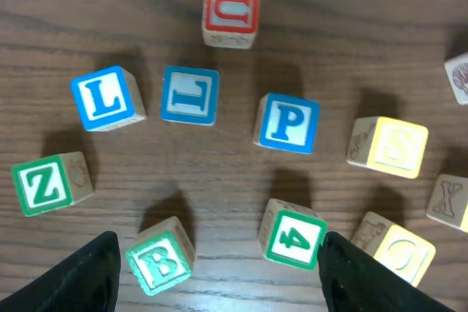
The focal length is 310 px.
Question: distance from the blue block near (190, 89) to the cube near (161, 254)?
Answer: roughly 3.7 in

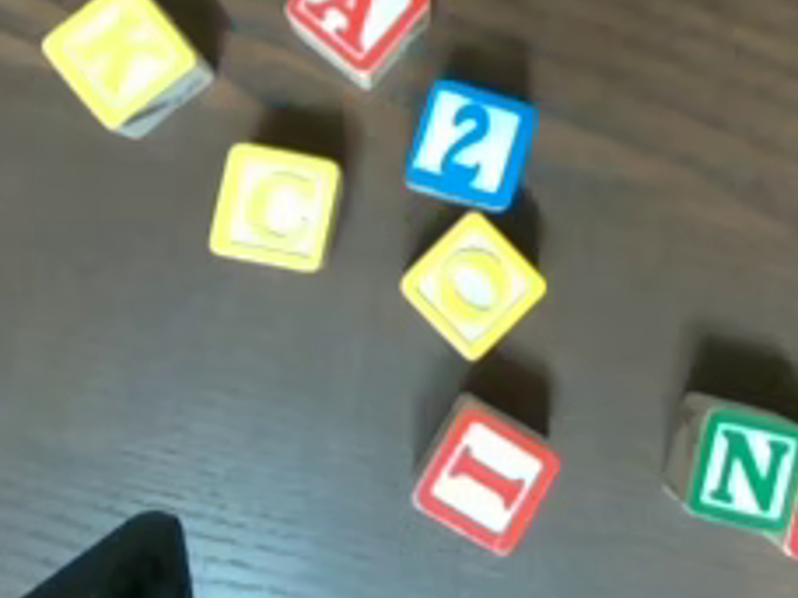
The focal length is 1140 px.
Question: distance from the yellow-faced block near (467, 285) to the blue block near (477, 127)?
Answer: roughly 1.7 in

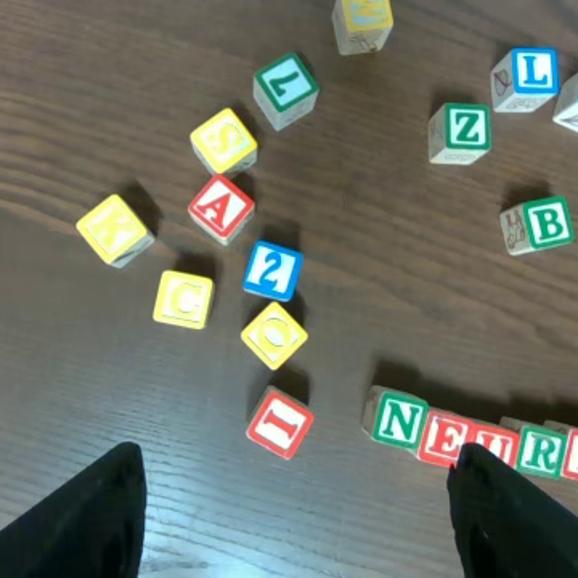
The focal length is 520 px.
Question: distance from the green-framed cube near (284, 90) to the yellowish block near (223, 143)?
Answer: roughly 2.0 in

